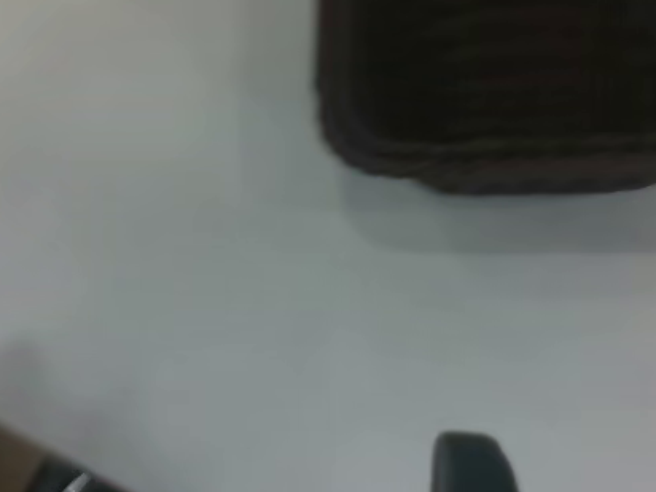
Figure out the depth difference between the spot at (180, 85) and the closer spot at (204, 422)
Use cm. Format: JSON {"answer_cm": 7.8}
How distant is the spot at (368, 269) from the spot at (124, 373)? Use cm. Format: JSON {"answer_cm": 13.9}
Where along the depth axis is the spot at (124, 373), counting from the camera? Use cm. Format: JSON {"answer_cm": 50.2}
Can you estimate how far the spot at (174, 279) is from the spot at (180, 85)? Use cm. Format: JSON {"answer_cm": 12.1}
Depth reading at the spot at (281, 69)? Use cm. Format: JSON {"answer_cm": 55.9}
Could you work out the distance between the spot at (438, 335) and the spot at (281, 69)? Use cm. Format: JSON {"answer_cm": 18.3}
